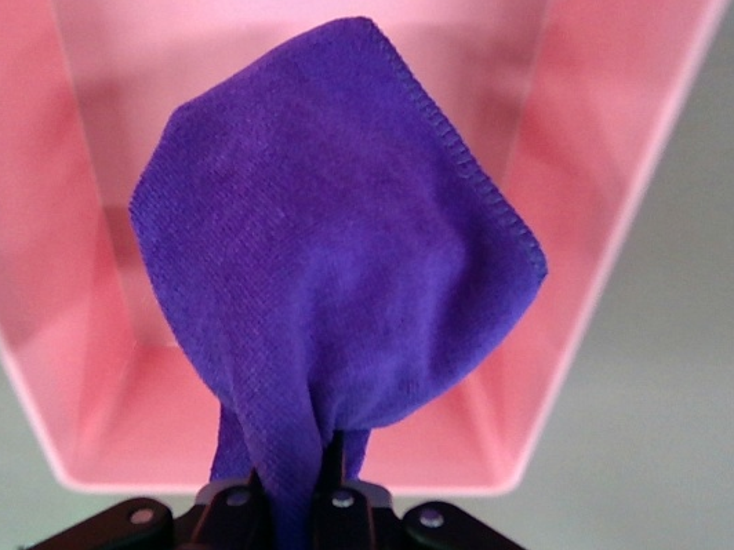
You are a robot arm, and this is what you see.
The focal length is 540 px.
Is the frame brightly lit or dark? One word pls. Bright
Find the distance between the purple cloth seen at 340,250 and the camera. Roughly 5.4 inches
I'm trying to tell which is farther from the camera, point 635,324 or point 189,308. Point 635,324
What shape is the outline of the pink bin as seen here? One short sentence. It looks like a trapezoid that narrows toward the gripper.
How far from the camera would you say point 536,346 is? Roughly 10.1 inches
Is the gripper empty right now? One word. No
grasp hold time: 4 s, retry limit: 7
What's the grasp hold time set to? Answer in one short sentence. The grasp hold time is 4 s.
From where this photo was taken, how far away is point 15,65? Roughly 7.9 inches
